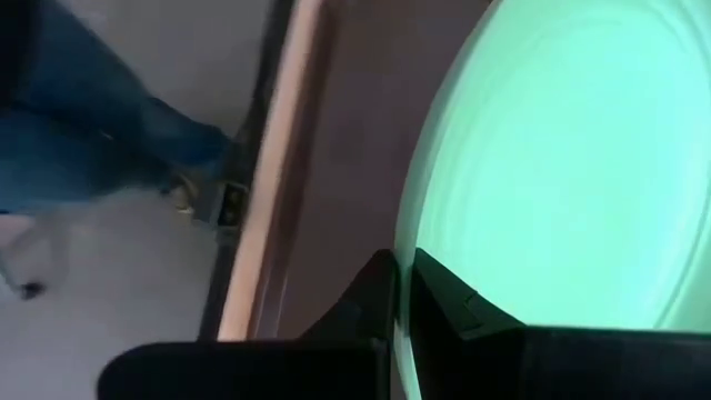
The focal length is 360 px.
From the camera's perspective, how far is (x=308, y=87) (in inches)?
14.39

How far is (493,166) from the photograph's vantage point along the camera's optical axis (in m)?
0.143

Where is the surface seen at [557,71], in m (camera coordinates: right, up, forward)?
(0.077, 0.051, 0.140)

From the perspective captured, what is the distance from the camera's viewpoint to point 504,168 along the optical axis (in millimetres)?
145

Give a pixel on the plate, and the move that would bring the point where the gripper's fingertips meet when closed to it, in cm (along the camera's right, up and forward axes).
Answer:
(557,167), offset (7.3, 3.3, 4.4)

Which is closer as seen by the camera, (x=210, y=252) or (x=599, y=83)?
(x=599, y=83)

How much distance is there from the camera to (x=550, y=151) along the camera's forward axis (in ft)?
0.493

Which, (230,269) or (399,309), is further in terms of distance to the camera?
(230,269)

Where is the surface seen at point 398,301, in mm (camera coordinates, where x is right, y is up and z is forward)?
(9, -24, 87)

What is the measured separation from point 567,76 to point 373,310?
0.131m

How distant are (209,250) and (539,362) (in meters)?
0.377

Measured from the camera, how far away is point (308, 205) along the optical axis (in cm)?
35.5

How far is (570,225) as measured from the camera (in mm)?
162

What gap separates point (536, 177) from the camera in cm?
15.1

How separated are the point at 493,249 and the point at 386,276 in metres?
0.083

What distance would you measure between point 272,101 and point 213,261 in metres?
0.175

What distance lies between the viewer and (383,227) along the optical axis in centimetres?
34.4

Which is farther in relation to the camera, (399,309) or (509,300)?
(509,300)
